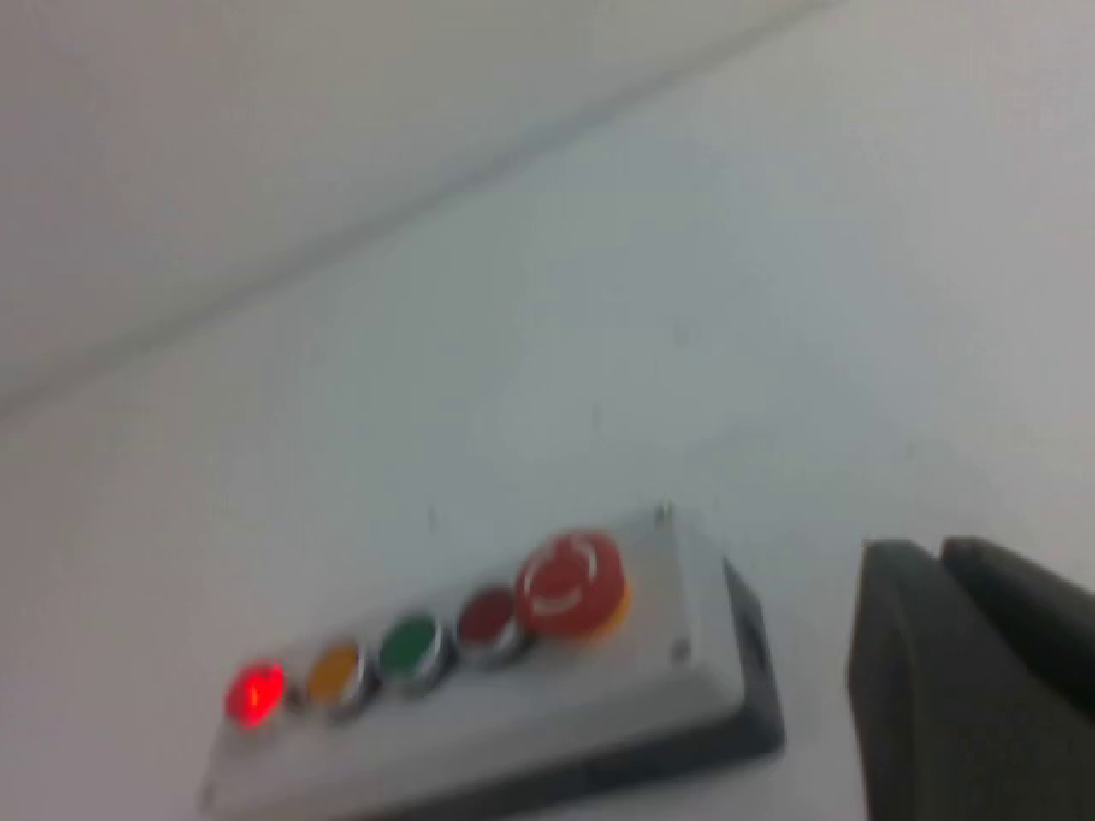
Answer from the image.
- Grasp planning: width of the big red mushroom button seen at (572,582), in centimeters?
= 3.6
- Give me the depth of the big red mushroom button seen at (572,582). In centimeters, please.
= 32.4
